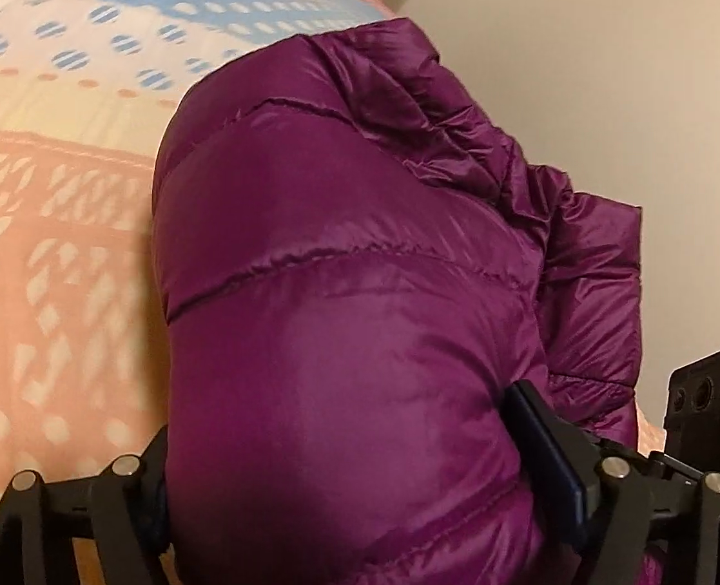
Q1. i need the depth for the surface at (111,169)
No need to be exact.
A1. The surface at (111,169) sits about 17 centimetres away.

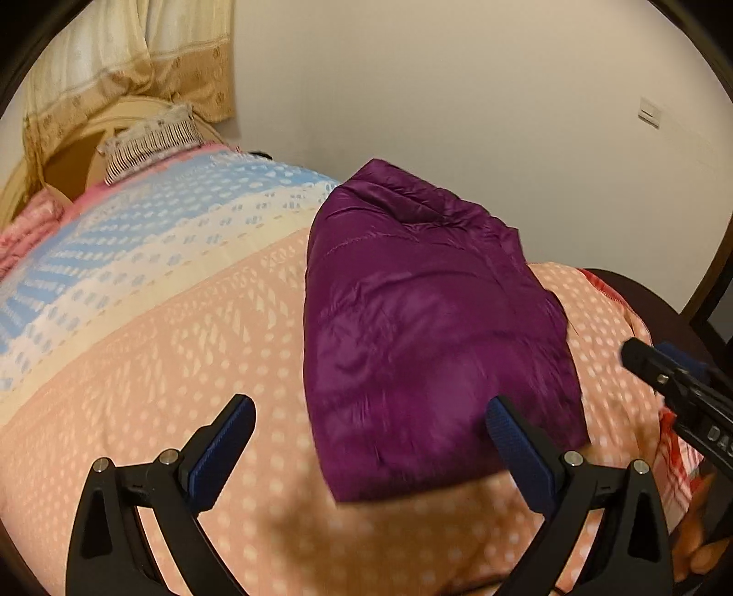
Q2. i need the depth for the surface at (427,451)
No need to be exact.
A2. The surface at (427,451) sits about 11 centimetres away.

